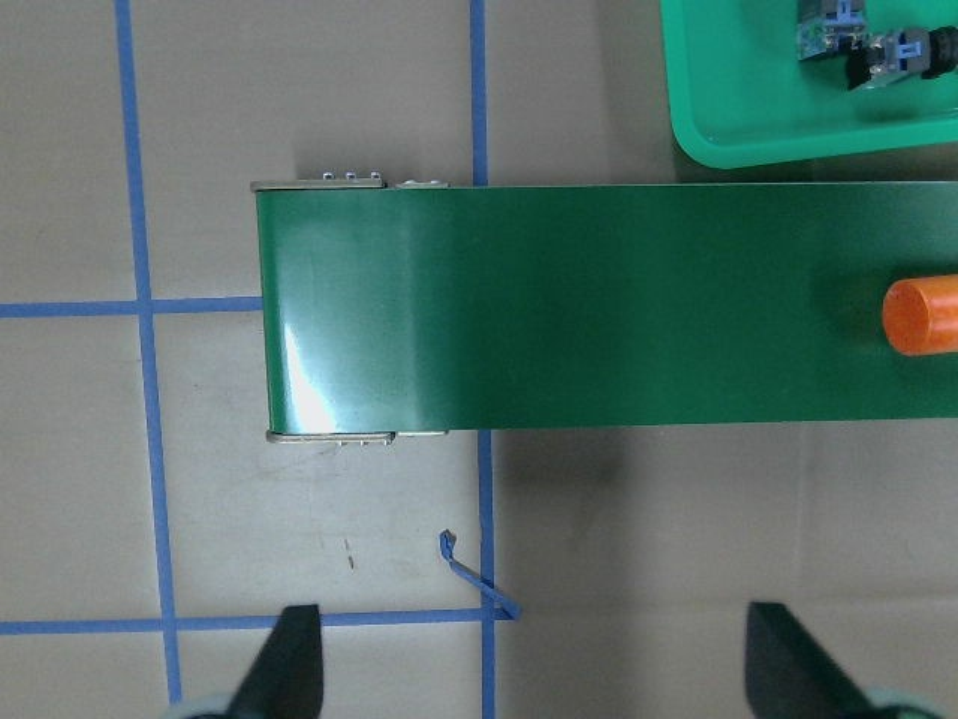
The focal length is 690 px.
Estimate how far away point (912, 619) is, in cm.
53.8
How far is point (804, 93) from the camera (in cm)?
48.8
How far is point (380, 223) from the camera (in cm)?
41.8
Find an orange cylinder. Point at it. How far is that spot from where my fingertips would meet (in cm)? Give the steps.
Where the fingertips would meet: pixel (536, 611), depth ≈ 16.0 cm
Orange cylinder: pixel (919, 310), depth ≈ 41.1 cm
Forward = object depth - fingertip depth = 41.1 - 16.0 = 25.1 cm
Right of the fingertips ≈ 24.6 cm
Down from the fingertips ≈ -8.7 cm
Distance = √(forward² + right² + down²) = √(25.1² + 24.6² + (-8.7)²) = 36.2 cm
